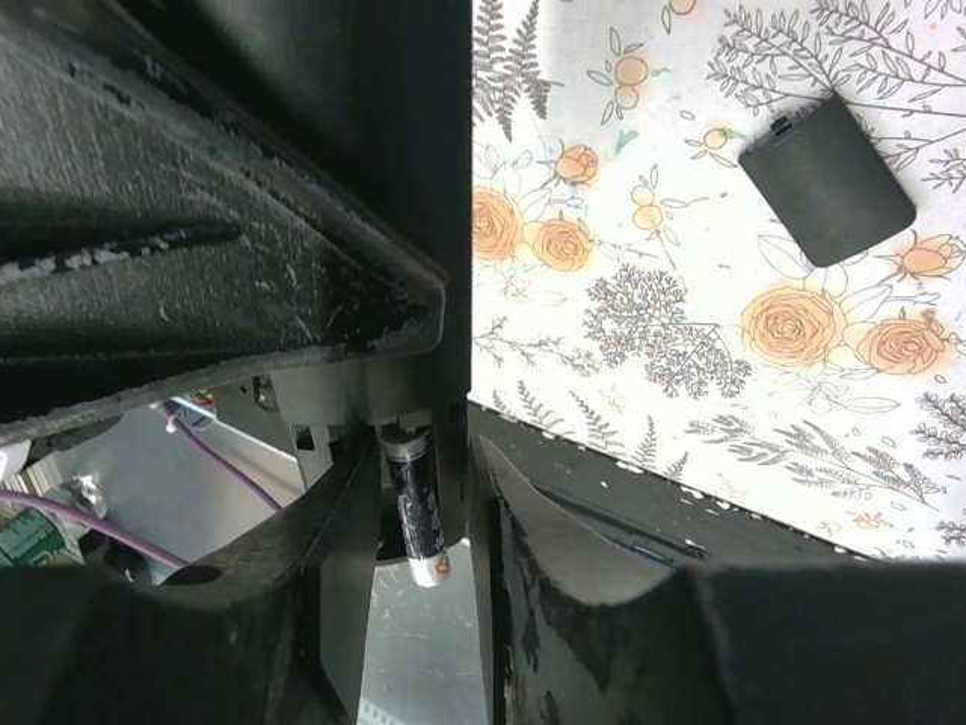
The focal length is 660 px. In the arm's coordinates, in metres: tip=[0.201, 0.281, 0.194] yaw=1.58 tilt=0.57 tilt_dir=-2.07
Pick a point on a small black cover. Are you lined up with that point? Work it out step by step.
Small black cover: pixel (817, 169)
Spot straight below the gripper: (422, 450)
Offset right in the image ≈ 0.065 m
Offset up in the image ≈ 0.022 m
Image right, in the arm's axes = (cos(yaw), sin(yaw)) = (cos(1.58), sin(1.58)) = (-0.009, 1.000)
Image up, in the arm's axes = (-sin(yaw), cos(yaw)) = (-1.000, -0.009)
Move = offset right * image right + offset up * image up = 0.065 * (-0.009, 1.000) + 0.022 * (-1.000, -0.009) = (-0.023, 0.065) m
Target = tip + move = (0.201, 0.281) + (-0.023, 0.065) = (0.178, 0.346) m
Length of the move = sqrt((-0.023)^2 + 0.065^2) = 0.069 m
Lined up (within 0.02 m)? 0.069 >= 0.02, so no
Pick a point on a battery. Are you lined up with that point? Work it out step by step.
Battery: pixel (403, 444)
Spot straight below the gripper: (422, 450)
Offset right in the image ≈ 0.003 m
Offset up in the image ≈ 0.013 m
Image right, in the arm's axes = (cos(yaw), sin(yaw)) = (cos(1.58), sin(1.58)) = (-0.009, 1.000)
Image up, in the arm's axes = (-sin(yaw), cos(yaw)) = (-1.000, -0.009)
Move = offset right * image right + offset up * image up = 0.003 * (-0.009, 1.000) + 0.013 * (-1.000, -0.009) = (-0.013, 0.003) m
Target = tip + move = (0.201, 0.281) + (-0.013, 0.003) = (0.188, 0.284) m
Length of the move = sqrt((-0.013)^2 + 0.003^2) = 0.013 m
Lined up (within 0.02 m)? 0.013 < 0.02, so yes
